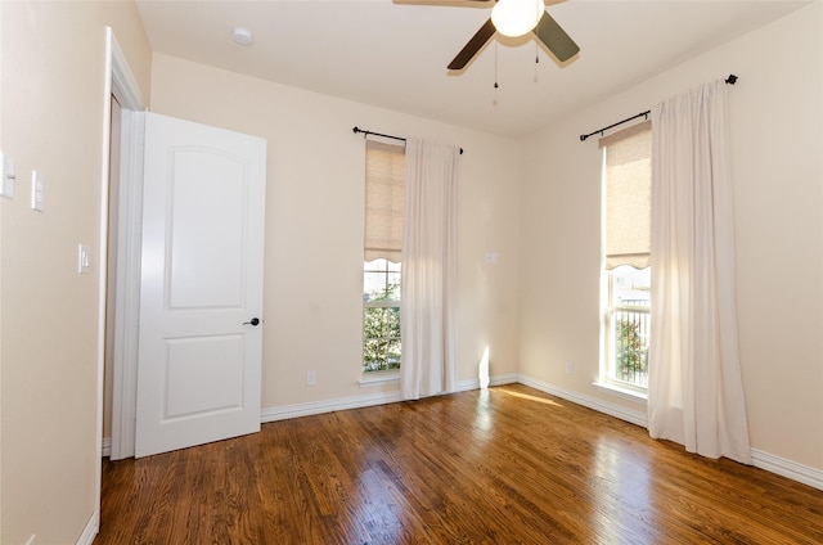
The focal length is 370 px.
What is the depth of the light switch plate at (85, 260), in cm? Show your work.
Endpoints: (84, 244), (84, 273)
Physical size ≈ 12.9 cm
Size in the image = 273 - 244 = 29 px
Depth = focal length · physical size / size in the image = 370 · 12.9 / 29 = 164.6 cm
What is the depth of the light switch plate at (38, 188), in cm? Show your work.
Endpoints: (37, 171), (37, 211)
Physical size ≈ 13.6 cm
Size in the image = 211 - 171 = 40 px
Depth = focal length · physical size / size in the image = 370 · 13.6 / 40 = 125.8 cm
